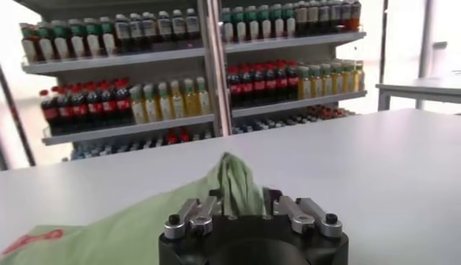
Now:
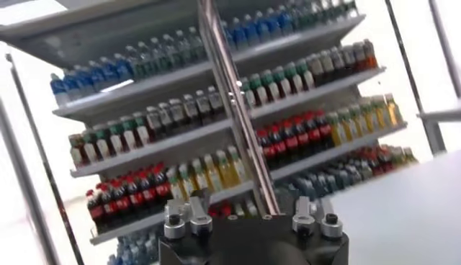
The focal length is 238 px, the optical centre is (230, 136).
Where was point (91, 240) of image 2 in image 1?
[43, 140]
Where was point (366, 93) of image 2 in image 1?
[340, 55]
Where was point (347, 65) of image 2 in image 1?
[331, 21]
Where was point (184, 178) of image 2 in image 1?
[147, 98]
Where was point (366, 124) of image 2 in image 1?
[332, 85]
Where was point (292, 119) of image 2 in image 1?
[265, 64]
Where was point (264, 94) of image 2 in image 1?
[243, 31]
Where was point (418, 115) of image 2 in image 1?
[377, 86]
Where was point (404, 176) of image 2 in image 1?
[339, 123]
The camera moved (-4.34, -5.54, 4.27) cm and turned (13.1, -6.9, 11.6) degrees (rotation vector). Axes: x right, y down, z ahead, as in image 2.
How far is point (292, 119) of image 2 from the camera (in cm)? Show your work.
In image 1: (265, 64)
Lens distortion: small
With the camera's turn undone = (265, 64) rotated by (-13.1, 6.9, -11.6) degrees = (283, 111)
Parallax in x = 283 - 292 = -9 px, too small to triangulate
Estimated depth ≈ 145.2 cm
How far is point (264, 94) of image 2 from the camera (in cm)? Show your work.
In image 1: (243, 31)
Lens distortion: small
With the camera's turn undone = (243, 31) rotated by (-13.1, 6.9, -11.6) degrees = (255, 87)
Parallax in x = 255 - 264 = -9 px, too small to triangulate
Estimated depth ≈ 133.2 cm
